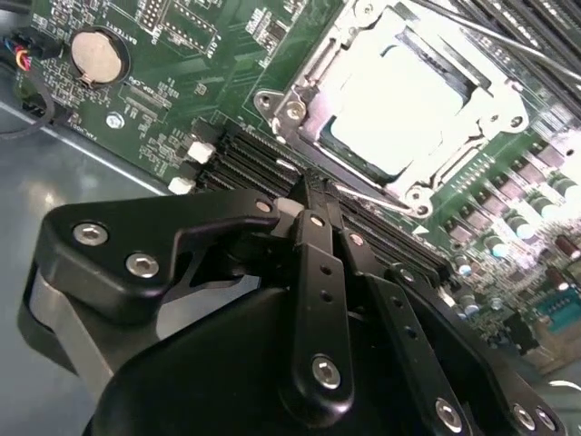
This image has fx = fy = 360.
Input: Please determine how far apart the thin locking lever @ (362, 193) and the point at (407, 67) are. [inches] Answer in JSON.
Output: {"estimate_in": 2.4}
Input: Taking 10 inches as the threshold, is the cpu cover @ (308, 73) beyond it from the camera? Answer in JSON.
Output: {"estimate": false}
Input: How far away does the thin locking lever @ (362, 193) sit from the point where this was shot in inches? Answer in JSON.
Output: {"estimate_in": 7.0}
Input: distance from the point at (116, 376) to the cpu cover @ (308, 73) in inches? Answer in JSON.
Output: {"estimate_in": 5.0}
Input: For this image, determine the depth of the point at (91, 239). [inches] Answer in JSON.
Output: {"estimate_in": 2.7}
Input: Which is the more distant of the point at (379, 126) and the point at (129, 321)? Answer in JSON.
Output: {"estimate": "point at (379, 126)"}
Input: In terms of distance from the camera, does the point at (260, 206) exceed the point at (245, 395)? Answer in JSON.
Output: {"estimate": true}
